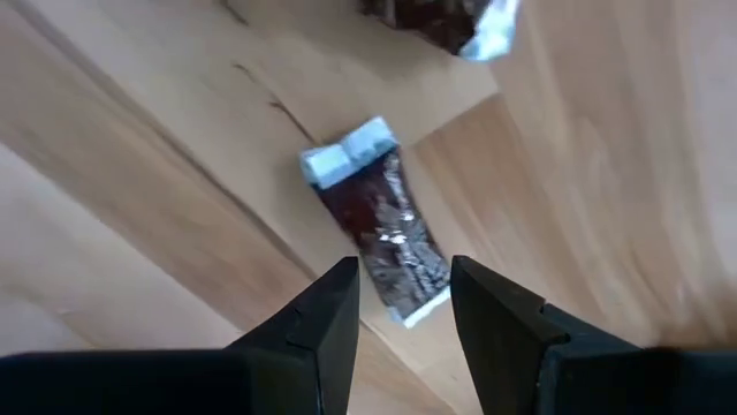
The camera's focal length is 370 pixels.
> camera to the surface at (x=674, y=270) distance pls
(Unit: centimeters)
Approximately 16.0 centimeters
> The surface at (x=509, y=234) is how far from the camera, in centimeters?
Approximately 14.4 centimeters
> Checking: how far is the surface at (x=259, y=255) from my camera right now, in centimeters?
Approximately 14.1 centimeters
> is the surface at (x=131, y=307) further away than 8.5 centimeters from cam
Yes
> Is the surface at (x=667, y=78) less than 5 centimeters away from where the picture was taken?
No
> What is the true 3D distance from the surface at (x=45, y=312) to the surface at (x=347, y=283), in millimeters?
Approximately 141 millimeters
